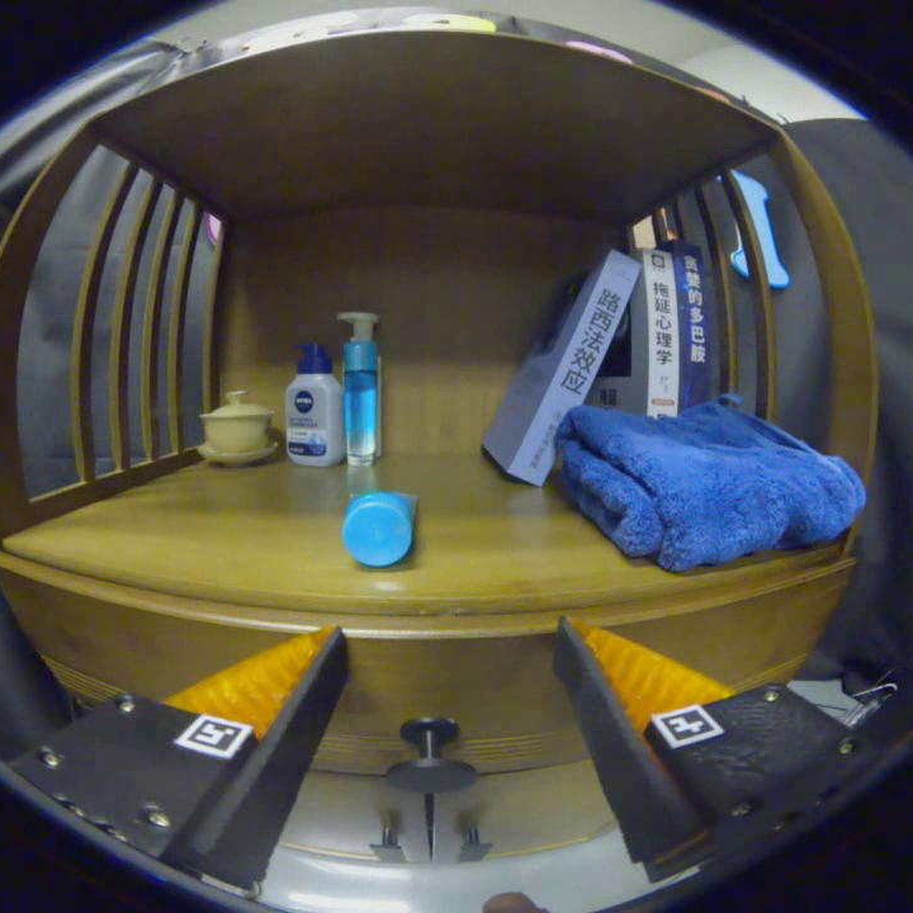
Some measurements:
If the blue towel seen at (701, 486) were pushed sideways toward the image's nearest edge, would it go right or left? right
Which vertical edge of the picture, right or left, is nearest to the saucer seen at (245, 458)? left
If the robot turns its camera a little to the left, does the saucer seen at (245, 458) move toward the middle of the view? yes
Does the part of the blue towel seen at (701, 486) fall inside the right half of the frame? yes
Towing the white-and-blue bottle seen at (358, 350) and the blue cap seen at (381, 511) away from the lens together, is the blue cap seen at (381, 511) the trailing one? yes
